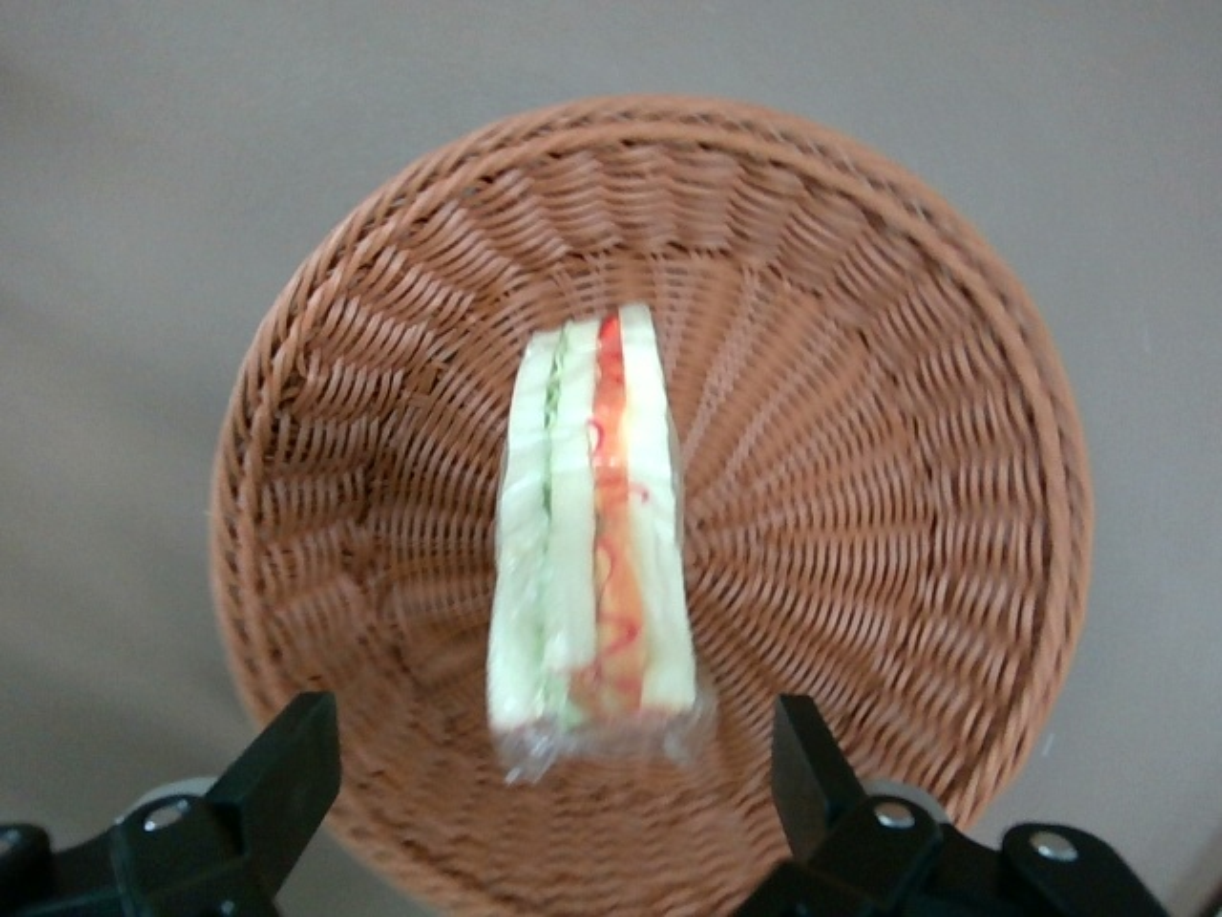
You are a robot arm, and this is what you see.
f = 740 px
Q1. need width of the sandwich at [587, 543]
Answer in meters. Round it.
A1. Around 0.05 meters across.

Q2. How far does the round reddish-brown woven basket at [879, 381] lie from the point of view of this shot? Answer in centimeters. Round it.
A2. The camera is 28 centimeters from the round reddish-brown woven basket at [879, 381].

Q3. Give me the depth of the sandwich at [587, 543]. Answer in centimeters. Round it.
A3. Depth: 20 centimeters.

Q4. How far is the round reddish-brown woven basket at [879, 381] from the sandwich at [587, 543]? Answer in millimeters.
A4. About 147 millimeters, straight-line.

